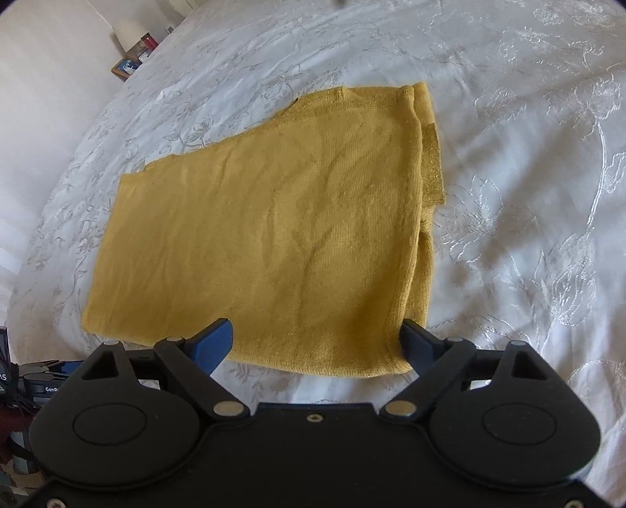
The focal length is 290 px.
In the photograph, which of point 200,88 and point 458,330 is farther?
point 200,88

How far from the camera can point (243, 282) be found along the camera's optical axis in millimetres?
204

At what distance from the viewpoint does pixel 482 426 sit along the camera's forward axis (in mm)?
45

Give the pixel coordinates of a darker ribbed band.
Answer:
[432, 164]

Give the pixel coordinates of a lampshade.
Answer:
(127, 33)

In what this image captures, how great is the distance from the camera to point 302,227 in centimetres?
20.1

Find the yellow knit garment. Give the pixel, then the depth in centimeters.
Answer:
(273,234), 20.9 centimeters

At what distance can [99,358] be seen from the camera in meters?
0.070

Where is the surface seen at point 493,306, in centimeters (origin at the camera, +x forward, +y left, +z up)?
(13.4, -9.5, -2.7)

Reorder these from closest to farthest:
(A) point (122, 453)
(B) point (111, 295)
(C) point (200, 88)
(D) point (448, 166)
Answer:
1. (A) point (122, 453)
2. (D) point (448, 166)
3. (B) point (111, 295)
4. (C) point (200, 88)

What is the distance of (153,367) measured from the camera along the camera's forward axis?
80 mm

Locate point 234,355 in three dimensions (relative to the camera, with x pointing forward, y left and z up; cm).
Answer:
(17.9, 5.4, -6.5)

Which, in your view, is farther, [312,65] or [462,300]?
[312,65]

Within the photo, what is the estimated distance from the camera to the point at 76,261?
372mm

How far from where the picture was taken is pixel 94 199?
0.435 metres

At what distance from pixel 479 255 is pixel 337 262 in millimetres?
87

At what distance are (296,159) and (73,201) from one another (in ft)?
2.181

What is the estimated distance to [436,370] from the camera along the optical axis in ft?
0.235

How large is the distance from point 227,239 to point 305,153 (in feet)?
0.317

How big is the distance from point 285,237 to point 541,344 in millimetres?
177
